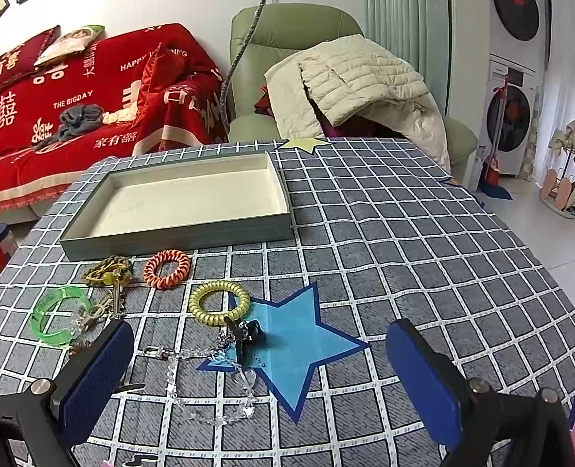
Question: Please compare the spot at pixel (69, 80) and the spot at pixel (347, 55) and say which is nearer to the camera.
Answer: the spot at pixel (347, 55)

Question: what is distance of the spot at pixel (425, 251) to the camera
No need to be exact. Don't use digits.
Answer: thirty-three centimetres

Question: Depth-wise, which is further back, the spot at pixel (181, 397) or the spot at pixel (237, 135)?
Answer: the spot at pixel (237, 135)

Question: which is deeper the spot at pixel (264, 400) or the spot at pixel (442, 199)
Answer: the spot at pixel (442, 199)

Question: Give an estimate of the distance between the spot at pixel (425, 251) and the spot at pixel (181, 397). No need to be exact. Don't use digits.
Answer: thirty centimetres

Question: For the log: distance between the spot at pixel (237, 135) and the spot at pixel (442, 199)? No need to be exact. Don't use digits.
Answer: sixty-six centimetres

